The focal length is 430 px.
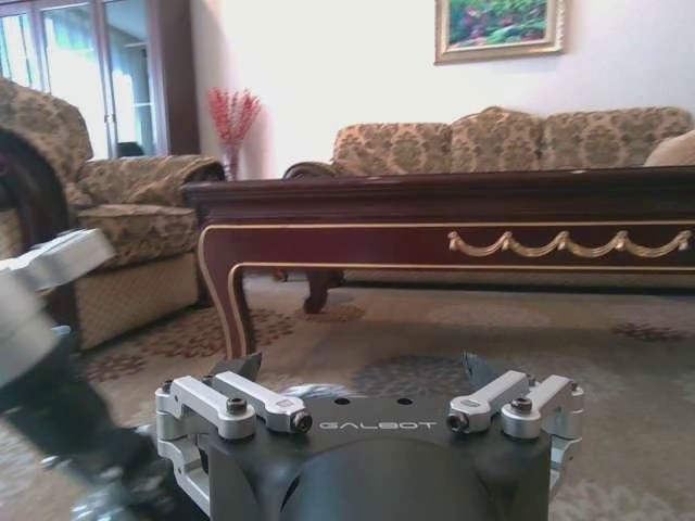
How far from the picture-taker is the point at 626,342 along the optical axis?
131.5 cm

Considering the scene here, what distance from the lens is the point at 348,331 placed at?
150.4cm

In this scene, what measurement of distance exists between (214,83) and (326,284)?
2.237 meters

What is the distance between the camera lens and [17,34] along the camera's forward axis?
3102 mm

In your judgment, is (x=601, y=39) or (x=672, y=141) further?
(x=601, y=39)

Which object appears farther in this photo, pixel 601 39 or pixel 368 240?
pixel 601 39

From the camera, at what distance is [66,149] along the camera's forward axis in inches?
69.40

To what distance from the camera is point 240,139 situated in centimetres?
307.8

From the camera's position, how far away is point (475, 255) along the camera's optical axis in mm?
910

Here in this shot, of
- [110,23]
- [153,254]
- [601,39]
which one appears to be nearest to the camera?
[153,254]

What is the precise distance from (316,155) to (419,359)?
85.77 inches

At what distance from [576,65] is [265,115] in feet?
6.879

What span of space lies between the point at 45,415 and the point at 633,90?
324.2cm

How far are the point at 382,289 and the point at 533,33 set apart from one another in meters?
1.938

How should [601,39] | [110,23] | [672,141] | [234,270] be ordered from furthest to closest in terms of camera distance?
[110,23], [601,39], [672,141], [234,270]

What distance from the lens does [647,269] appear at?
83.2cm

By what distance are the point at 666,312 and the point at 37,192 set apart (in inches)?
83.86

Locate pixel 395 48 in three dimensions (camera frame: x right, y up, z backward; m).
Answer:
(0.362, 1.459, -2.871)

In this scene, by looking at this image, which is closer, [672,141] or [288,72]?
[672,141]

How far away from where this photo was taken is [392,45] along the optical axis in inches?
113.11

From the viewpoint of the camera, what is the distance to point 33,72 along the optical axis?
3.097 m

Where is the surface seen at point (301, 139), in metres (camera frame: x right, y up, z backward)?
(-0.300, 0.905, -3.110)

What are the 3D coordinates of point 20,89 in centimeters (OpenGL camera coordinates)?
(-127.5, 68.8, -167.0)
